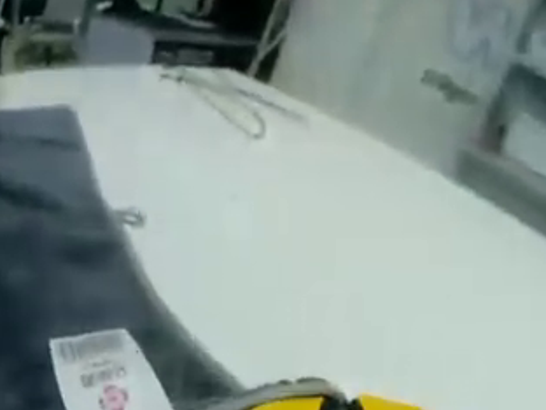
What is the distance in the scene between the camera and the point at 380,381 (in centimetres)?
27.3

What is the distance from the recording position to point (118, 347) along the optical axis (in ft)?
0.765

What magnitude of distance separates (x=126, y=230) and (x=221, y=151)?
0.883 feet

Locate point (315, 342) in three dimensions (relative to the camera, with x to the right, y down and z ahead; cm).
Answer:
(3.4, 11.5, 29.7)

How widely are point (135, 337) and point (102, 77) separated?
778 mm

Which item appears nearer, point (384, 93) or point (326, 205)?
point (326, 205)

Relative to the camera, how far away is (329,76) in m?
2.652

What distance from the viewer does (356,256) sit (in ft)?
1.417

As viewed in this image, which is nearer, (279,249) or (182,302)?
(182,302)

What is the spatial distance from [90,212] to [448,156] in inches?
98.58

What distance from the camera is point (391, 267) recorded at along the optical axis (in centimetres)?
43.0

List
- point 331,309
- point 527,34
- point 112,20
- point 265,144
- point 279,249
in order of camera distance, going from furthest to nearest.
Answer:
point 112,20, point 527,34, point 265,144, point 279,249, point 331,309

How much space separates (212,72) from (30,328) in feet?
3.437

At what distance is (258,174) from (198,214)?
16.0 cm

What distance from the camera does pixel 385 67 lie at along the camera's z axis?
253.4cm

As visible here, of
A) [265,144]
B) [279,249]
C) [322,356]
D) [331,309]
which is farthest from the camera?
[265,144]

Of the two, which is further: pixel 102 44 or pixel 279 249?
pixel 102 44

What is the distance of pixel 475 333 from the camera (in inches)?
13.82

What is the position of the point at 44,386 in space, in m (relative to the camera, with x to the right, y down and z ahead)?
(-0.154, 0.111, 0.187)

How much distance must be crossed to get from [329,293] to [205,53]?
100.50 inches

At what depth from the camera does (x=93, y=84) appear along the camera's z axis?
75.5 cm

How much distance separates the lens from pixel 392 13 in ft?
7.806

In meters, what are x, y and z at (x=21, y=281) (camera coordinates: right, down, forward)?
(-0.212, 0.058, 0.255)
